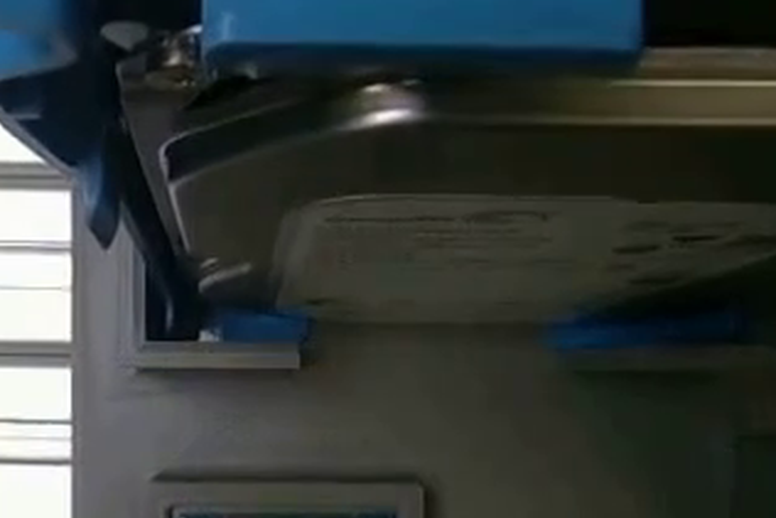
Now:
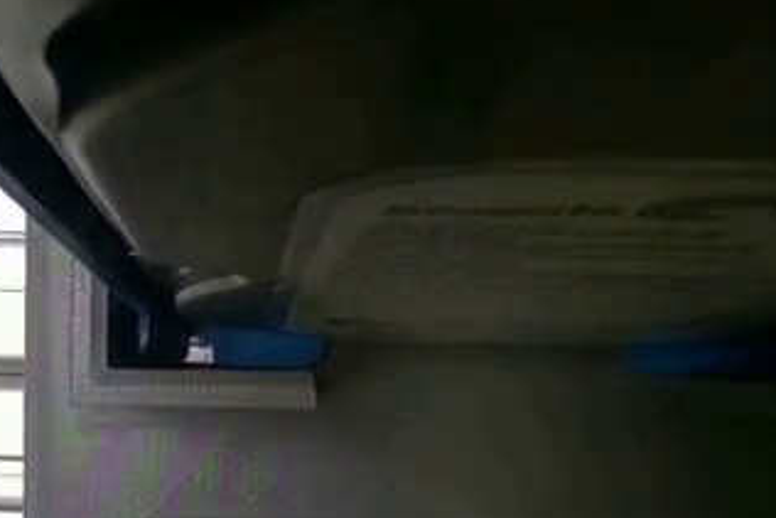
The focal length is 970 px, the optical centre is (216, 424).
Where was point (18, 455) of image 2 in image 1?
[66, 419]
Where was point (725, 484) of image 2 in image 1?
[624, 431]
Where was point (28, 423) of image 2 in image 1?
[75, 391]
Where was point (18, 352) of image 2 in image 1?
[65, 337]
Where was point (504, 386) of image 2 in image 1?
[448, 356]
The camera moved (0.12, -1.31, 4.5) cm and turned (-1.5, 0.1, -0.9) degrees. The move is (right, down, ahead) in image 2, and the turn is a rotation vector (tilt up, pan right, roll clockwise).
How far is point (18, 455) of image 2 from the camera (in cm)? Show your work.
Match in image 1: (66, 419)
Lens distortion: small
With the camera's turn undone = (66, 419) rotated by (1.5, -0.1, 0.9) degrees = (64, 391)
Disparity in y = 391 − 455 = -64 px
Pixels from centre = 391 − 424 = -33 px
Depth = (focal length × move down − pixels from centre × move ahead) ÷ disparity = (970 × (-1.31) − (-33) × 4.5) ÷ (-64) = (-1270.7 − (-148.5)) ÷ (-64) = -1122.2 ÷ (-64) = 17.5 cm
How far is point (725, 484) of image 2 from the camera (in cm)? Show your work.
Match in image 1: (624, 431)
Lens distortion: small
With the camera's turn undone = (624, 431) rotated by (1.5, -0.1, 0.9) degrees = (622, 412)
Disparity in x = 622 − 725 = -103 px
Pixels from centre = 622 − 216 = 406 px
Depth = (focal length × move right − pixels from centre × move ahead) ÷ disparity = (970 × 0.12 − 406 × 4.5) ÷ (-103) = (116.4 − 1827) ÷ (-103) = -1710.6 ÷ (-103) = 16.6 cm
